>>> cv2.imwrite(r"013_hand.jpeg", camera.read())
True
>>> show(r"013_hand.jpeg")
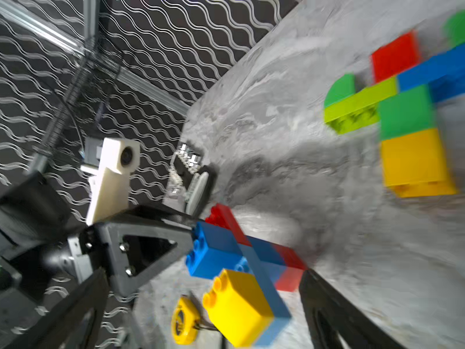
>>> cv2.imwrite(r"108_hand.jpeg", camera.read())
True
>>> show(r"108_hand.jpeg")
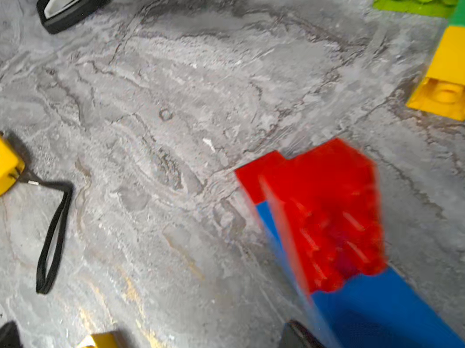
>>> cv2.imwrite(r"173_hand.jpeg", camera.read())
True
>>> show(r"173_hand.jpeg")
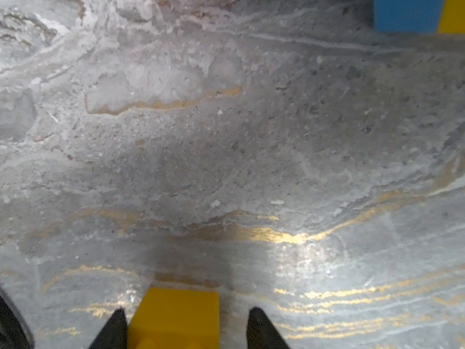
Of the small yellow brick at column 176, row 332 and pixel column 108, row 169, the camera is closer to the small yellow brick at column 176, row 332.
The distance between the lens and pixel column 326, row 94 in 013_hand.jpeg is 0.289 m.
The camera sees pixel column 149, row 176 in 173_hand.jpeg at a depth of 0.113 m.
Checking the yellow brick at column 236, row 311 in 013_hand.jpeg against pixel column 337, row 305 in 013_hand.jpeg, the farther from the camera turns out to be the yellow brick at column 236, row 311 in 013_hand.jpeg.
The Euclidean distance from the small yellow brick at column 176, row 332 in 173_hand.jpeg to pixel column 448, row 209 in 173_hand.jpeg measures 0.115 m.
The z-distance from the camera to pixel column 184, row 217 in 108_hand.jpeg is 0.230 m.
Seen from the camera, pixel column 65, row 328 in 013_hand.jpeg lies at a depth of 0.061 m.
